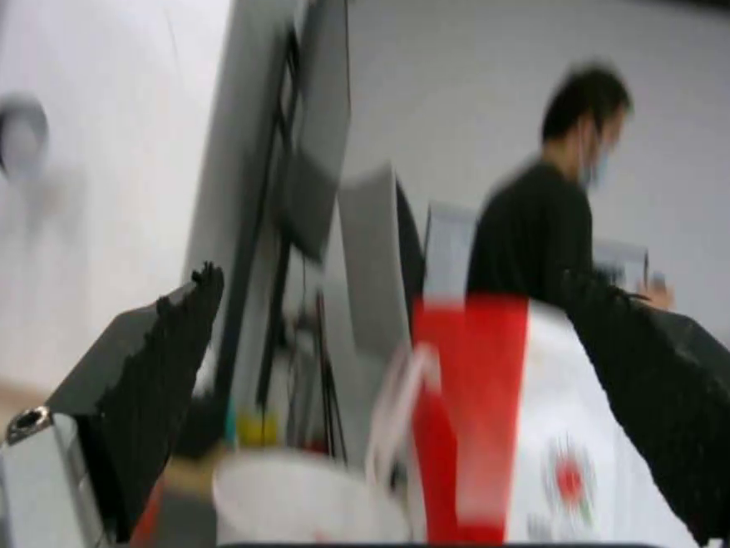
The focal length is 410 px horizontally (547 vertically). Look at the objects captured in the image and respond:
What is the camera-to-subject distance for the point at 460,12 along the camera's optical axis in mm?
3040

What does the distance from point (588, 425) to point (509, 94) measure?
301.5 centimetres

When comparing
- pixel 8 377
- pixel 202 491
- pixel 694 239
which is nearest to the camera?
pixel 202 491

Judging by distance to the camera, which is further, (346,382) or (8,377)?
(346,382)

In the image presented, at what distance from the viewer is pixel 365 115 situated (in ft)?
9.803

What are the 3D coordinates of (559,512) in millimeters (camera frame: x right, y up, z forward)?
(138, -127, 285)

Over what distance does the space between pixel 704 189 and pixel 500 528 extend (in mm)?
3488

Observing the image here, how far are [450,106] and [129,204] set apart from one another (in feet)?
8.219

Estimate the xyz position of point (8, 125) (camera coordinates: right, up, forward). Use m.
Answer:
(-0.662, 0.207, 0.725)

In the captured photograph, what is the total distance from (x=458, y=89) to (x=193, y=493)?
2.843 m

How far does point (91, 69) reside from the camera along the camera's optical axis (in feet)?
3.040

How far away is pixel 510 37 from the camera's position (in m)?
3.008

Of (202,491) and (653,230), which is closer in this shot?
(202,491)

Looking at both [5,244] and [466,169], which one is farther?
[466,169]

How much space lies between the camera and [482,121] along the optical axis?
2.954m

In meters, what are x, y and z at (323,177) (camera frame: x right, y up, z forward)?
(-0.137, 0.237, 1.316)

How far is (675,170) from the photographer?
2.867 m

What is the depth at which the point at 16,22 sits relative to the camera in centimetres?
93.0

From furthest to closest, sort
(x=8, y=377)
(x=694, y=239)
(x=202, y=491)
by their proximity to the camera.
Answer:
(x=694, y=239) > (x=8, y=377) > (x=202, y=491)

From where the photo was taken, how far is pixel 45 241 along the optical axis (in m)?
0.902

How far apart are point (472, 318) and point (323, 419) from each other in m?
2.711

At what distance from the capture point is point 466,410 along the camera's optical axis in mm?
309

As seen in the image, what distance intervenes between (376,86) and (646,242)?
2.092 metres
